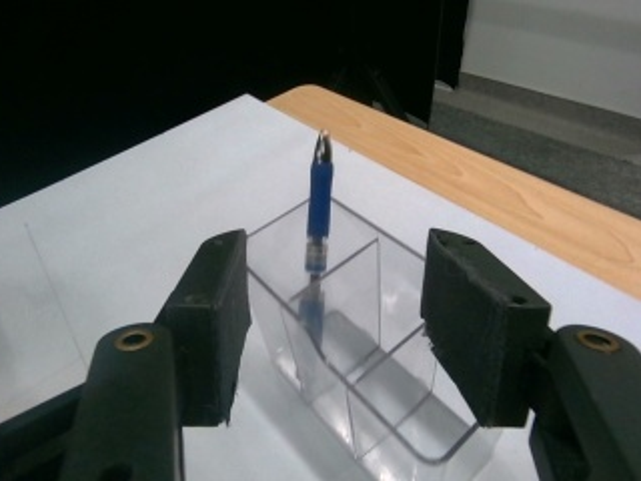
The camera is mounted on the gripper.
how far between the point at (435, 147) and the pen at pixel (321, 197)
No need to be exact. Around 29 cm, point to point.
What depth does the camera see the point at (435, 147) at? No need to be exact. Roughly 47 cm from the viewpoint.
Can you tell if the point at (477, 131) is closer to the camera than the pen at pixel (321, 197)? No.
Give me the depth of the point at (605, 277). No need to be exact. That's 32 cm.
